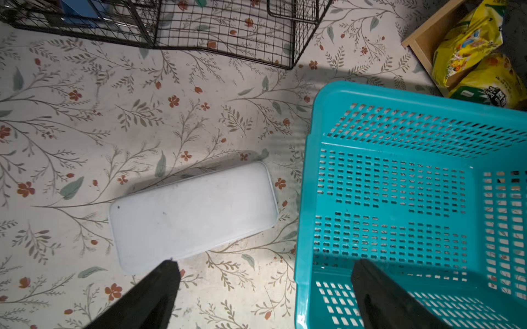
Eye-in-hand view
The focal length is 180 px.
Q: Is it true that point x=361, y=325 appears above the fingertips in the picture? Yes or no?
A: no
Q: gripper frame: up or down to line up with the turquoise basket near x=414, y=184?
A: down
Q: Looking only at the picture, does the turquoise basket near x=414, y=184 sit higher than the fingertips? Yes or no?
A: yes
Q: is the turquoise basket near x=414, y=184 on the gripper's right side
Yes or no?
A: yes
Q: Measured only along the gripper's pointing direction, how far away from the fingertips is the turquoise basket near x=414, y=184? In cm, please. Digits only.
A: 18.7
